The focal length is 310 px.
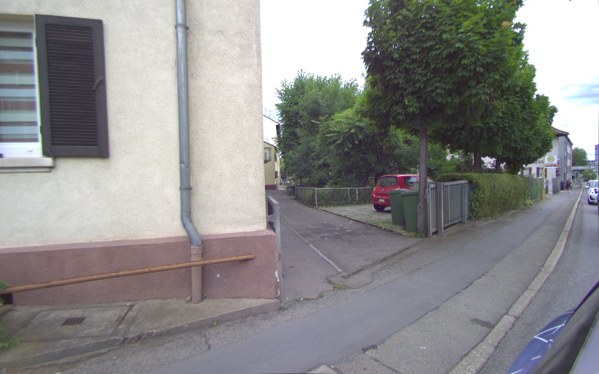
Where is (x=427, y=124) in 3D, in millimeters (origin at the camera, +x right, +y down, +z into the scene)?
(2959, -1280, 6930)

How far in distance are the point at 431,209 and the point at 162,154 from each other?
19.9 feet

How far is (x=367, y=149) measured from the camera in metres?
18.6

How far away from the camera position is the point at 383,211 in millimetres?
11866

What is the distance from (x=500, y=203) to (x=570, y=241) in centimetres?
408

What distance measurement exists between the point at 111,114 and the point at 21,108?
97 cm

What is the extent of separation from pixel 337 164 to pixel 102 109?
16.2 meters

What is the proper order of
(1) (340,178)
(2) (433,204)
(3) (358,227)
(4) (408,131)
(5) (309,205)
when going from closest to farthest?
1. (2) (433,204)
2. (4) (408,131)
3. (3) (358,227)
4. (5) (309,205)
5. (1) (340,178)

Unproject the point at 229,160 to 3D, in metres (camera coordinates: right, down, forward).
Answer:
(-0.72, -0.24, 3.39)

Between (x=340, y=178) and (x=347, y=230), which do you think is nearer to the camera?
(x=347, y=230)

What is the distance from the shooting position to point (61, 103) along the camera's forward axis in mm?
2994

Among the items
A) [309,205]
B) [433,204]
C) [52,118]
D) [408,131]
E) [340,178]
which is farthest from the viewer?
[340,178]

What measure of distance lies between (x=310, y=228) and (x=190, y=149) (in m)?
6.74

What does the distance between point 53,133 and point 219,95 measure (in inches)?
63.9

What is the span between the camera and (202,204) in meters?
3.33

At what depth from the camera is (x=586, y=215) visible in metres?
13.0

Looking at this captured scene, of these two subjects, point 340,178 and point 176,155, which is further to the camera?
point 340,178

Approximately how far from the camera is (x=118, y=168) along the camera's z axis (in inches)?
126

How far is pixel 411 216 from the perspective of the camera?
790cm

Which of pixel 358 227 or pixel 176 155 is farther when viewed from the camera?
pixel 358 227

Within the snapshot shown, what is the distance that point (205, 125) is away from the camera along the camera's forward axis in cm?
334

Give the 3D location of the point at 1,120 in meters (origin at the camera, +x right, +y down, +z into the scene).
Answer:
(-3.06, -0.63, 3.22)

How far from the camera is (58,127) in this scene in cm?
296
